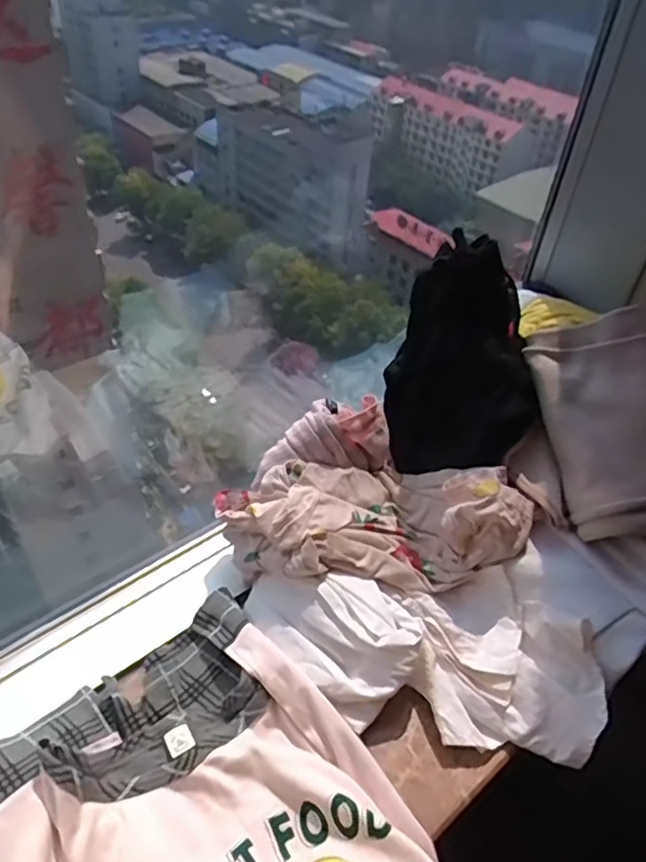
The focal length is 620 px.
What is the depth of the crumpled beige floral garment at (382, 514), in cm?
66.9
